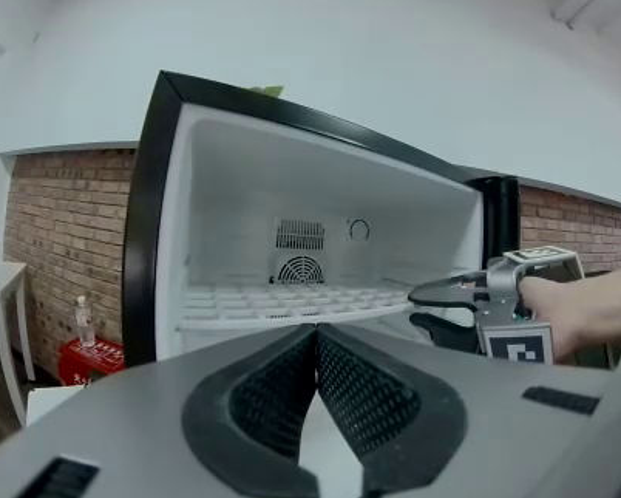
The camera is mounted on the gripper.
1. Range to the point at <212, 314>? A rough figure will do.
Looks like 0.19 metres.
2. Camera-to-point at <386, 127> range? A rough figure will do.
It's about 0.73 metres away.
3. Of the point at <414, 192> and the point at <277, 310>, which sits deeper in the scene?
The more distant is the point at <414, 192>.
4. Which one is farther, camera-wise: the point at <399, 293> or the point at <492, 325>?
It would be the point at <399, 293>.
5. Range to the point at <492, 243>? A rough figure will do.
0.28 metres.
